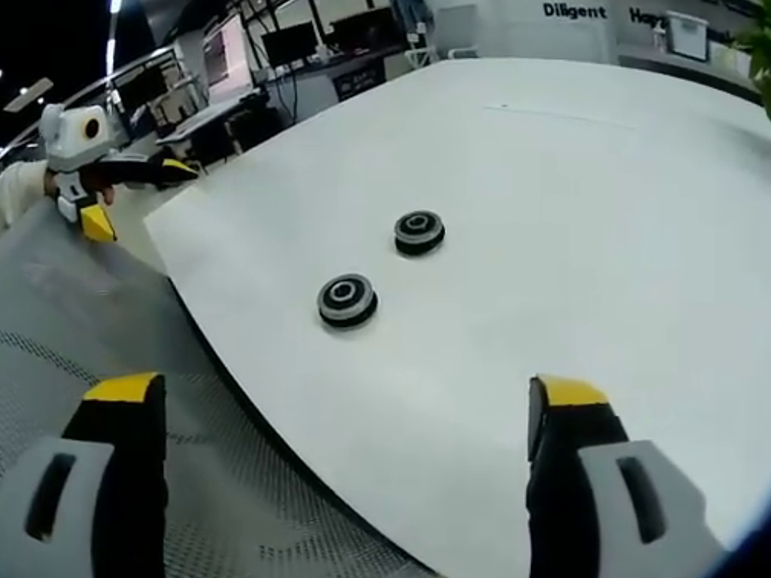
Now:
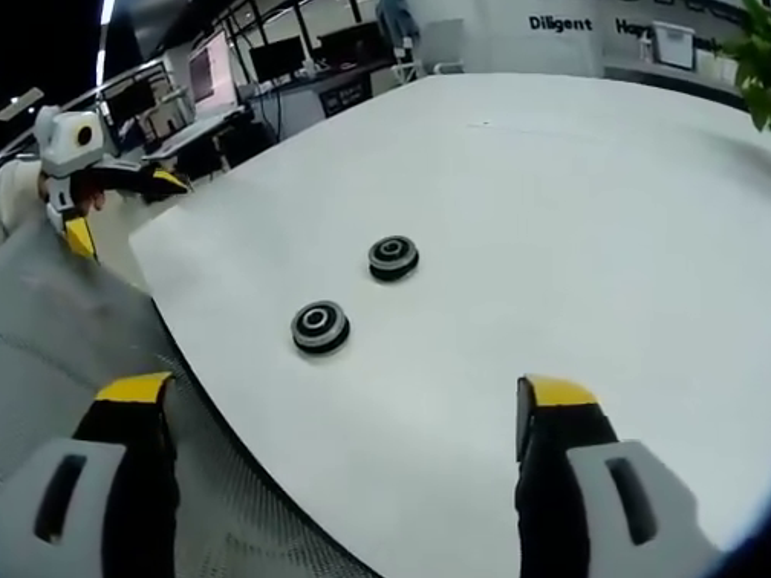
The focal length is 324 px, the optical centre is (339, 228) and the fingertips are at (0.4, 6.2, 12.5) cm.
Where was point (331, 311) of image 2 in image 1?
[358, 284]
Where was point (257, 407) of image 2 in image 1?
[281, 384]
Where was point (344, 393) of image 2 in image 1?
[370, 371]
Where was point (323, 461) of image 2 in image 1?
[351, 440]
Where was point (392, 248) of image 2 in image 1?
[418, 222]
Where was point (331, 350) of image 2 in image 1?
[358, 324]
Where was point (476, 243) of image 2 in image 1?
[500, 220]
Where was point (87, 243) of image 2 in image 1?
[106, 227]
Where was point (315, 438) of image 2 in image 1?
[343, 415]
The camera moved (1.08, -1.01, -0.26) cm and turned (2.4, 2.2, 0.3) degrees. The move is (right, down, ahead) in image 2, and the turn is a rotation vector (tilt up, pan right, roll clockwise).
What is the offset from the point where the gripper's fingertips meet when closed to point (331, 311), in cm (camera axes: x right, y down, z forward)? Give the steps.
In image 1: (358, 284)
Lens distortion: small
With the camera's turn undone = (358, 284) rotated by (-2.4, -2.2, -0.3) degrees = (346, 298)
Shift in x = 346 - 331 = 15 px
Pixels from centre = 346 - 339 = 7 px
Depth = (focal length * move right - pixels from centre * move ahead) / shift = (324 * 1.08 - 7 * (-0.26)) / 15 = (349.92 - (-1.82)) / 15 = 351.74 / 15 = 23.4 cm
Right of the camera = (x - centre x) * depth / focal length = (331 - 339) * 23.4 / 324 = -0.6 cm
Down from the camera = (y - centre y) * depth / focal length = (311 - 228) * 23.4 / 324 = 6.0 cm
From the fingertips = (right, down, depth) - fingertips = (-0.6, 6.0, 23.4) - (0.4, 6.2, 12.5) = (-1.0, -0.2, 10.9) cm
Between the fingers? no
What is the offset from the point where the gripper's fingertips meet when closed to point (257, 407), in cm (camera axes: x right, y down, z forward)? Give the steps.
In image 1: (281, 384)
Lens distortion: too large to triangulate
Depth by eye: about 19.8 cm
Right of the camera: about -5.8 cm
Down from the camera: about 12.6 cm
From the fingertips = (right, down, depth) - fingertips = (-5.8, 12.6, 19.8) - (0.4, 6.2, 12.5) = (-6.2, 6.4, 7.3) cm
Between the fingers? no
